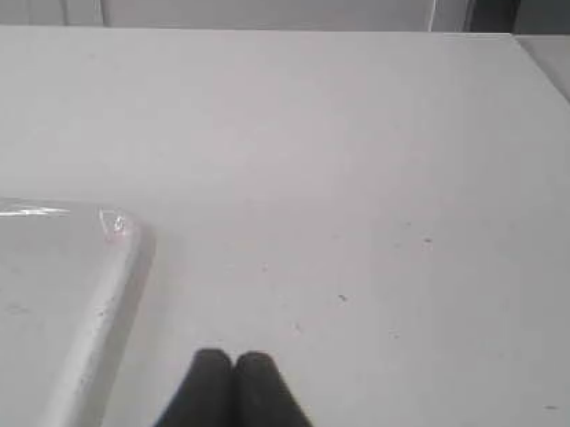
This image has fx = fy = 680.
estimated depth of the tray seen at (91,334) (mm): 340
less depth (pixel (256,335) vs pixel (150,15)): pixel (256,335)
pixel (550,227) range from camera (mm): 442
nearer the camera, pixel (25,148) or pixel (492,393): pixel (492,393)
